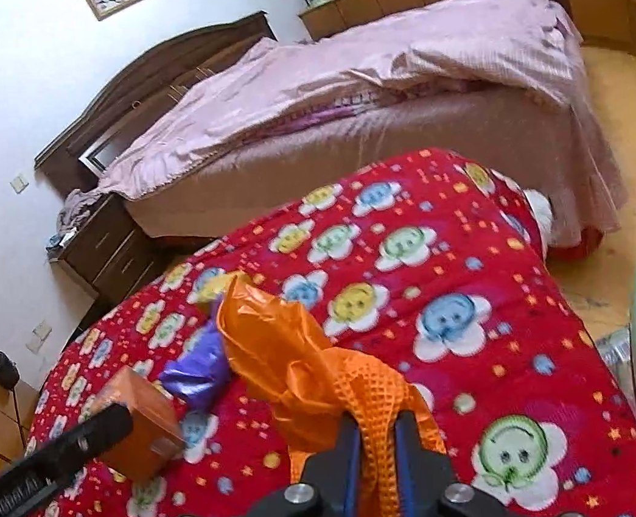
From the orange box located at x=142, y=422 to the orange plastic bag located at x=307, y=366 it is 4.8 inches.
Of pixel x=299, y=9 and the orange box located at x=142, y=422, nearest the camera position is the orange box located at x=142, y=422.
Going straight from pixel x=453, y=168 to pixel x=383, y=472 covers 9.8 inches.
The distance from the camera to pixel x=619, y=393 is 4.1 inches.
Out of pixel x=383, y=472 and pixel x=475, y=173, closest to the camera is pixel x=383, y=472.
